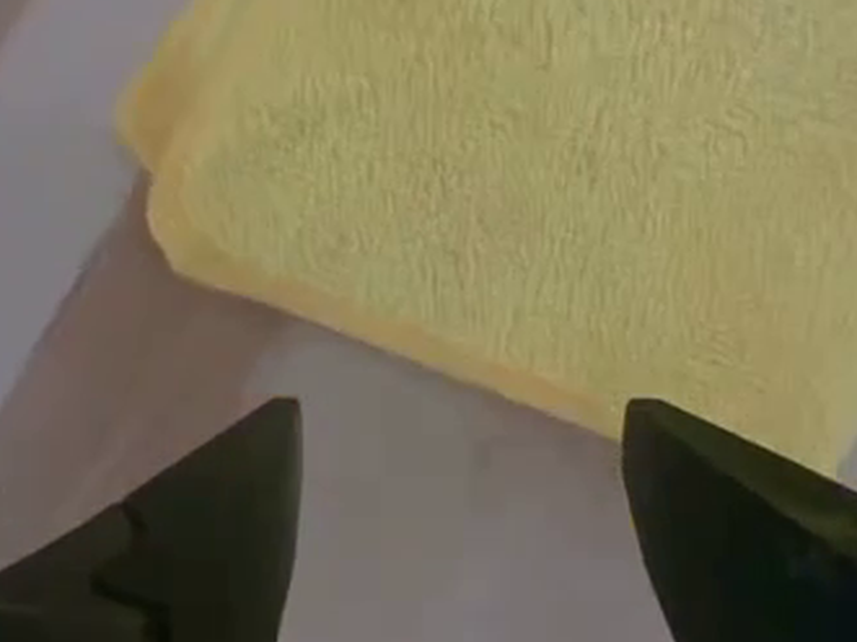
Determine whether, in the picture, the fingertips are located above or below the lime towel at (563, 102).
below
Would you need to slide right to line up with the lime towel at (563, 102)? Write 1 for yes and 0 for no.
1
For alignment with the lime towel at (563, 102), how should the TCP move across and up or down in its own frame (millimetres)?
right 24; up 32
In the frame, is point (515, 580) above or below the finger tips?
below
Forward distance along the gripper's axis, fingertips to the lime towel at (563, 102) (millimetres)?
69
